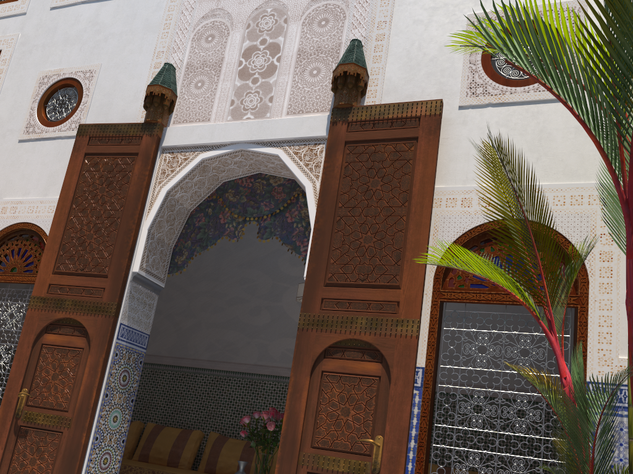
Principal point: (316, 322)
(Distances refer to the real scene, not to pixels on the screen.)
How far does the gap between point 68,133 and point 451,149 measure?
2494mm

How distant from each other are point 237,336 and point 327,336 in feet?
9.84

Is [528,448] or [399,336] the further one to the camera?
[528,448]

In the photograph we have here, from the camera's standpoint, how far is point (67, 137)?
11.7 feet

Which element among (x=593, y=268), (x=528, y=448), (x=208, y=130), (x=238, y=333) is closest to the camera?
(x=593, y=268)

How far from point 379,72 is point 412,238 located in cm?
103

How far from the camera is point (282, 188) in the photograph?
3230 millimetres

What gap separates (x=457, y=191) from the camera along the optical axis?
2.58 metres

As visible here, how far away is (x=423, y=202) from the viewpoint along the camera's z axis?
2.55 m

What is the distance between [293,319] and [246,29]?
263 cm

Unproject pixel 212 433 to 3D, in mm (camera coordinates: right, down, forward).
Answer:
(-966, 1033, 5024)

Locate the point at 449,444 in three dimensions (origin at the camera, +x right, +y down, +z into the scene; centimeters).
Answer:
(110, 101, 449)

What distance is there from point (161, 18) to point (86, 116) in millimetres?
815

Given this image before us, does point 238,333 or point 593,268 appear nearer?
point 593,268

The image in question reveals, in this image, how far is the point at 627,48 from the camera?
53.4 inches

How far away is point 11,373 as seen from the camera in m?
3.01

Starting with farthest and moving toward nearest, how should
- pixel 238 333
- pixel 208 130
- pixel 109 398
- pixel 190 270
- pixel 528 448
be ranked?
pixel 190 270
pixel 238 333
pixel 528 448
pixel 208 130
pixel 109 398

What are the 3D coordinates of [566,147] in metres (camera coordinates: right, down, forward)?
(1.14, -0.80, 2.47)

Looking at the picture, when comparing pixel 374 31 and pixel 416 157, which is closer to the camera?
pixel 416 157

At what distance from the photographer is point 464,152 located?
8.62ft

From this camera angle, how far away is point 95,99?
141 inches

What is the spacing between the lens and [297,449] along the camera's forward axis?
242cm

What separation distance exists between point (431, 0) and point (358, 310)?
1.80m
